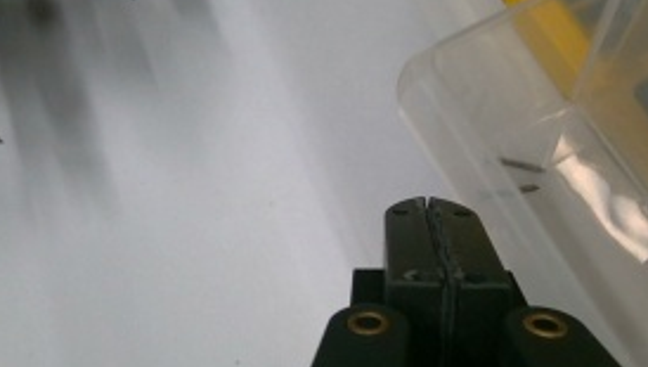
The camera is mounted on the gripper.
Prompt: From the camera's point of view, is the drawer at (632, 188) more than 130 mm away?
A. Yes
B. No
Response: A

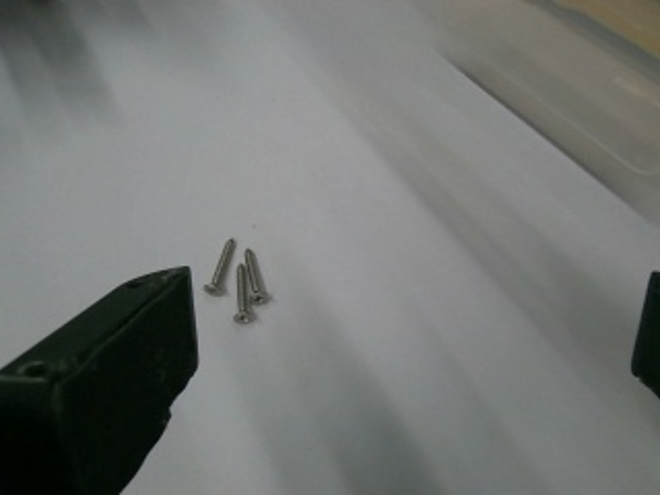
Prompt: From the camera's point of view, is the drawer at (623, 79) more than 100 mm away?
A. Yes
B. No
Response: A

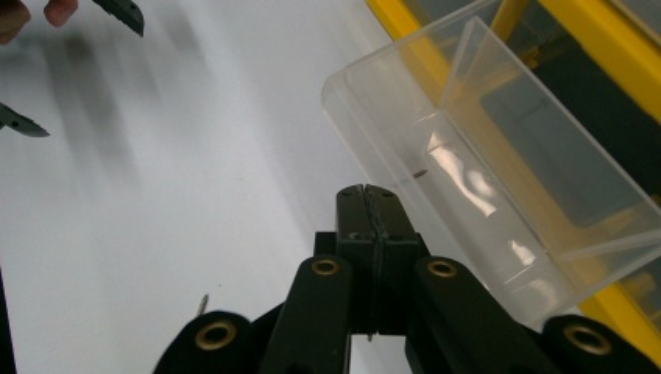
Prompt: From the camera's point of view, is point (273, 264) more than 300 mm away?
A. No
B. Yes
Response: A

